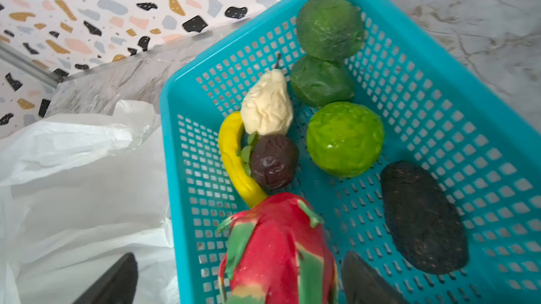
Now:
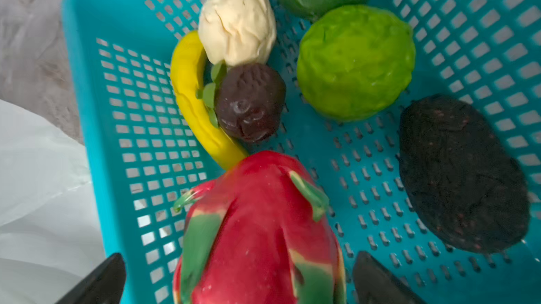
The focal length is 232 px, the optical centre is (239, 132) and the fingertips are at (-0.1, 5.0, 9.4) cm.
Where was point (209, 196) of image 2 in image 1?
[245, 215]
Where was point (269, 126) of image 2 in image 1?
[287, 176]
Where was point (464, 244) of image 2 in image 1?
[425, 263]
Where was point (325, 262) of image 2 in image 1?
[319, 254]
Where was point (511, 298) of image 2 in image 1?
out of view
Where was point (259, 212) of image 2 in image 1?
[278, 223]
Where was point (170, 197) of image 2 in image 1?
[214, 223]
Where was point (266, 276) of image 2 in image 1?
[281, 260]
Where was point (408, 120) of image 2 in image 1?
[383, 177]
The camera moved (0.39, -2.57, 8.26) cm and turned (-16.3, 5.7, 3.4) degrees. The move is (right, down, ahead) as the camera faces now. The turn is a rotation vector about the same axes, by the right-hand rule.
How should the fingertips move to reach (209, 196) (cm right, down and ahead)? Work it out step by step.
Match in image 1: (245, 215)
Lens distortion: small
With the camera's turn undone = (245, 215) rotated by (16.3, -5.7, -3.4) degrees = (225, 146)
Shift in y = 146 - 196 = -50 px
Pixels from centre = 146 - 132 = 14 px
Depth = (focal length * move down - pixels from centre * move ahead) / shift = (232 * (-2.57) - 14 * 8.26) / (-50) = (-596.24 - 115.64) / (-50) = -711.88 / (-50) = 14.2 cm
Right of the camera ≈ -1.9 cm
Down from the camera ≈ 3.7 cm
From the fingertips = (right, down, depth) - fingertips = (-1.9, 3.7, 14.2) - (-0.1, 5.0, 9.4) = (-1.8, -1.3, 4.8) cm
Between the fingers? no
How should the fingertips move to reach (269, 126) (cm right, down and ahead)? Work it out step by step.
Match in image 1: (287, 176)
Lens distortion: small, but non-square pixels can throw off triangulation
Depth by eye ≈ 17.4 cm
Right of the camera = (x - centre x) * depth / focal length = (269 - 239) * 17.4 / 232 = 2.2 cm
Down from the camera = (y - centre y) * depth / focal length = (126 - 132) * 17.4 / 232 = -0.4 cm
From the fingertips = (right, down, depth) - fingertips = (2.2, -0.4, 17.4) - (-0.1, 5.0, 9.4) = (2.3, -5.4, 8.0) cm
Between the fingers? no
